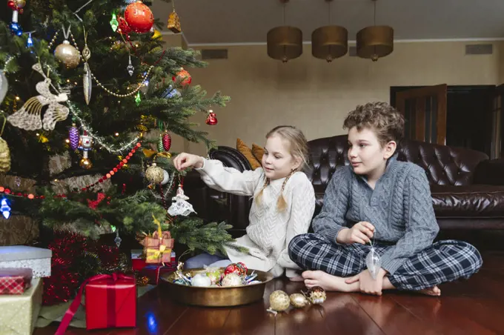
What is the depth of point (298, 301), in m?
1.40
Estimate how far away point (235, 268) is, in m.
1.51
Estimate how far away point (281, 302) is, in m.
1.34
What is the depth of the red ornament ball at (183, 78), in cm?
170.4
